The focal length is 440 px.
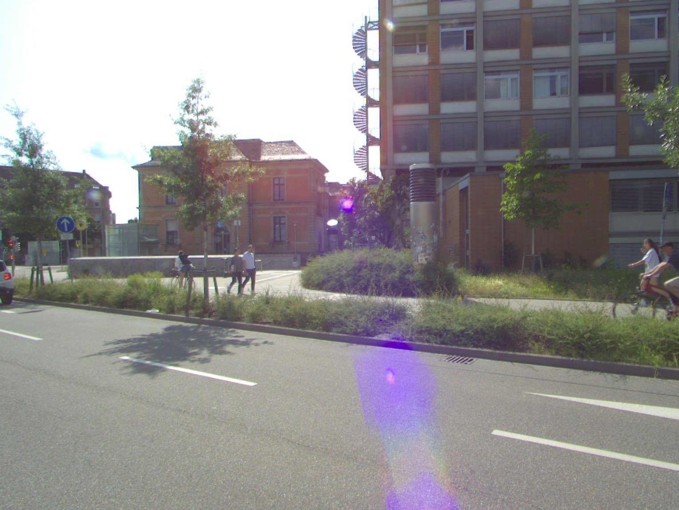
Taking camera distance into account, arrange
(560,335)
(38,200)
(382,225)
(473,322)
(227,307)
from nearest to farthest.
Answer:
1. (560,335)
2. (473,322)
3. (227,307)
4. (38,200)
5. (382,225)

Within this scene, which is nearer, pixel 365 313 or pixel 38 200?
pixel 365 313

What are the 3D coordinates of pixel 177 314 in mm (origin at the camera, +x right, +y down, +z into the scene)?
(-4204, 1496, 11554)

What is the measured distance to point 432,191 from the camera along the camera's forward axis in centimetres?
1471

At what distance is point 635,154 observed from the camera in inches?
1210

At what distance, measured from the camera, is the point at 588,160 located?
102ft

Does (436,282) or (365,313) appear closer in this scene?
(365,313)

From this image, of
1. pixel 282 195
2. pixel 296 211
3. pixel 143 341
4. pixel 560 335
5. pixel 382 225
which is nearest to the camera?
pixel 560 335

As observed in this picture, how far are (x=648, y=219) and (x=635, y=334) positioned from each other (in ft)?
55.2

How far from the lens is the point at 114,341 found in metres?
8.63

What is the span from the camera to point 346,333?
8.60 m

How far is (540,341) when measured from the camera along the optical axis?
7.17 meters

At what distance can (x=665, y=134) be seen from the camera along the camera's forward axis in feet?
18.2

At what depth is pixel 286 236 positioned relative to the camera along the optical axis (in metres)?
52.6

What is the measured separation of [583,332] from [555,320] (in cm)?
71

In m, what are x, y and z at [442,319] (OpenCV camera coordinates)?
(1.92, 1.14, 7.93)

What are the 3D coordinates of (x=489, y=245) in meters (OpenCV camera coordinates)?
(7.31, -0.44, 20.87)

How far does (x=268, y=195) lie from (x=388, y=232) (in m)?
20.0

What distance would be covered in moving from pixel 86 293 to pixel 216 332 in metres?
8.52

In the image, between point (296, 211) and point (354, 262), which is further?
point (296, 211)

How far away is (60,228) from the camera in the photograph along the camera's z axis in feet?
53.1

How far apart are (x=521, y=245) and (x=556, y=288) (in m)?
7.55

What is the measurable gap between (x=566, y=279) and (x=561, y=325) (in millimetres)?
8843
